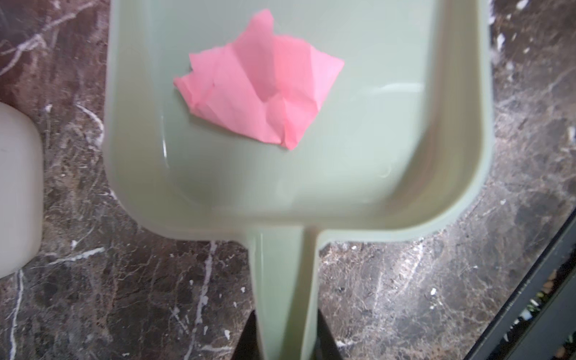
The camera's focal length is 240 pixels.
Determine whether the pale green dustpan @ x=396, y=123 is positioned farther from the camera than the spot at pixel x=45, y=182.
No
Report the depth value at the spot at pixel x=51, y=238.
0.28 m
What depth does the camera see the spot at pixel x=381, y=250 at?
0.19 m
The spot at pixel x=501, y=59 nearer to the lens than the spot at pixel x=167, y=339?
Yes
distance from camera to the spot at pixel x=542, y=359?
0.17 m
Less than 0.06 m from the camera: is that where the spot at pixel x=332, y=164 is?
No
